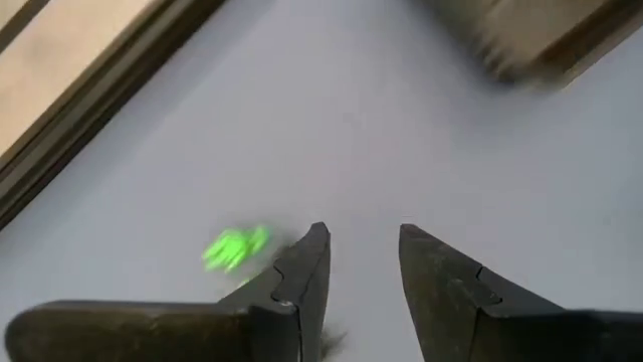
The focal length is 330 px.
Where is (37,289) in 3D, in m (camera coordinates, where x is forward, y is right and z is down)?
(0.212, -0.188, 0.068)

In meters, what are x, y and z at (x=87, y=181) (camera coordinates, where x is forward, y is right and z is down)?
(0.213, -0.157, -0.002)

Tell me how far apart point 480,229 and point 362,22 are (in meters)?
0.139

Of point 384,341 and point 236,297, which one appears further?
point 384,341

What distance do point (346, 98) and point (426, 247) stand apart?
0.130 m

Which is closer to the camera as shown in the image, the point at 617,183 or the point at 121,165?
the point at 617,183

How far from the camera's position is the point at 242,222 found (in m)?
0.198

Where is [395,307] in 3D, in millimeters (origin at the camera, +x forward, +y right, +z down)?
(183, 40, 69)

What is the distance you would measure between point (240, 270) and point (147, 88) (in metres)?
0.134

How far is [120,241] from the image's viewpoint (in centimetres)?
20.7

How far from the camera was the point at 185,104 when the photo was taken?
0.684 ft

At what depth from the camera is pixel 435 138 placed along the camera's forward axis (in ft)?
0.610

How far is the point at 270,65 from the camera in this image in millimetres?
202

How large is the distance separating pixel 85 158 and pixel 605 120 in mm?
314

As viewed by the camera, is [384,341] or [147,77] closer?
[384,341]

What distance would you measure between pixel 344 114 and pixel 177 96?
10.9 centimetres

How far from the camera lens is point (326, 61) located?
198mm

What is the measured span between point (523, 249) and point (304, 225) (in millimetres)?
122

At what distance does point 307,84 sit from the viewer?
0.198 metres

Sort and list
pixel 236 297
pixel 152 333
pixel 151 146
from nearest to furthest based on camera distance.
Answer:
1. pixel 152 333
2. pixel 236 297
3. pixel 151 146

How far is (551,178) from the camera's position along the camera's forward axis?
6.94 inches

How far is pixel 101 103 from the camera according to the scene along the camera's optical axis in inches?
8.31

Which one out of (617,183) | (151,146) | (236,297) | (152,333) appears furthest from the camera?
(151,146)
